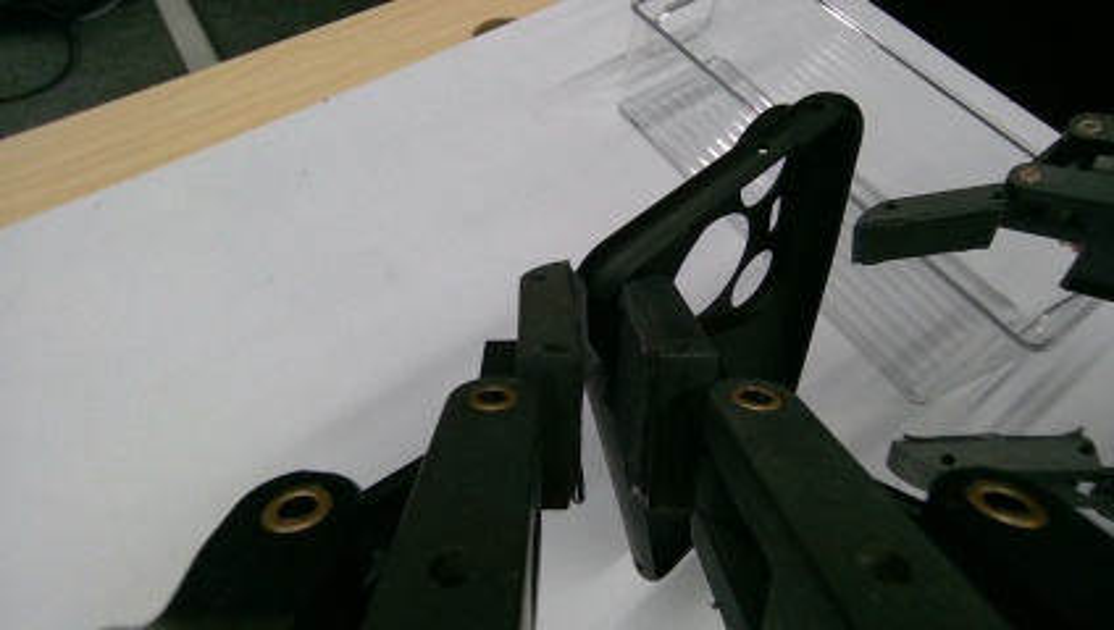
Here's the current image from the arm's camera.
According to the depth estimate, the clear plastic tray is 38.8 cm from the camera.
